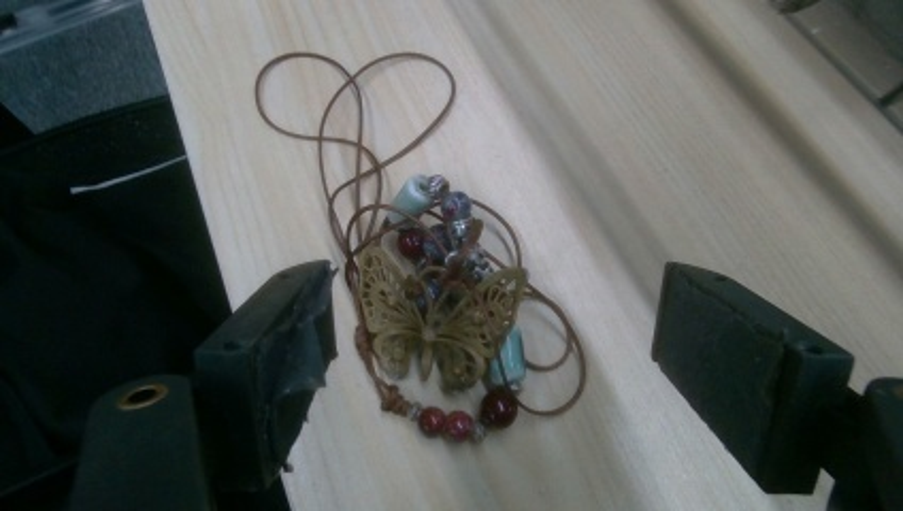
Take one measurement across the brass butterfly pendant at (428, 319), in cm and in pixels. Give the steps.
Physical size ≈ 4.0 cm
Endpoints: (363, 309), (504, 332)
Size in the image = sqrt((504 - 363)^2 + (332 - 309)^2) = 143 px
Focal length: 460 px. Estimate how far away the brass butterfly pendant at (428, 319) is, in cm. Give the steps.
Distance = focal length * physical size / size in the image = 460 * 4.0 / 143 = 12.9 cm
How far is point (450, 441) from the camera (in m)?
0.123
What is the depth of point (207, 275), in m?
0.254
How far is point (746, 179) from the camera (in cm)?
14.4
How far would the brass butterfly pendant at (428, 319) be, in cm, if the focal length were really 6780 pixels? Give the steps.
Distance = focal length * physical size / size in the image = 6780 * 4.0 / 143 = 189.7 cm
